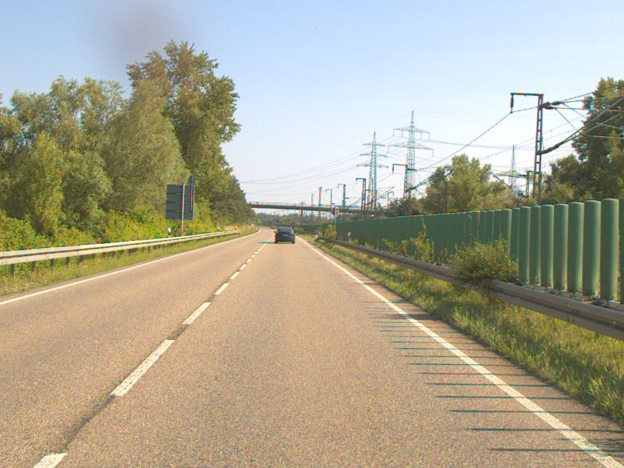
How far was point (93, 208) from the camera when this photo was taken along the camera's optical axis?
6021 centimetres

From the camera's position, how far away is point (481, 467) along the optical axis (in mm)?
5736

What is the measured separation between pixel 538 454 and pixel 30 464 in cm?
338

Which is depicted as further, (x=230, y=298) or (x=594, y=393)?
(x=230, y=298)

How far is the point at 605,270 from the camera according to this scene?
36.7 ft

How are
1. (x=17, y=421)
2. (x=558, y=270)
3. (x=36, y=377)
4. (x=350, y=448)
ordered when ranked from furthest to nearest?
(x=558, y=270) → (x=36, y=377) → (x=17, y=421) → (x=350, y=448)

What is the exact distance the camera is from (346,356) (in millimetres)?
10827

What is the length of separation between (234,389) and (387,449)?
2.60 metres

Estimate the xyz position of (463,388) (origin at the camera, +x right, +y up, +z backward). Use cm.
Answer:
(145, -142, -868)

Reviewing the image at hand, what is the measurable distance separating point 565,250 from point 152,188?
5463 cm

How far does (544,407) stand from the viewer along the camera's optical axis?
7.89 meters

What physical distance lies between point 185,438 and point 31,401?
1.88 meters

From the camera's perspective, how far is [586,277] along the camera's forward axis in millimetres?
11890

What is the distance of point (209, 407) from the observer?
7653 millimetres

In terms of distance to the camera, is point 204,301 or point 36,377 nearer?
point 36,377

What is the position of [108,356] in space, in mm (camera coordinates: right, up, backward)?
(-2346, -1348, -10423)

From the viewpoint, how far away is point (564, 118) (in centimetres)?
4532

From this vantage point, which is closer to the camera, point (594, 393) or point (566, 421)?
point (566, 421)

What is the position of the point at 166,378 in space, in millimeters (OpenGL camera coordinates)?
(-1451, -1371, -8989)

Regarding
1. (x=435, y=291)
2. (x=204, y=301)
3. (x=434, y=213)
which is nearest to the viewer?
(x=204, y=301)

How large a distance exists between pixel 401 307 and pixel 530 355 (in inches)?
289

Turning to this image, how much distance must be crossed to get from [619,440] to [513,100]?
39.5 metres

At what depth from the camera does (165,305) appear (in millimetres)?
17214
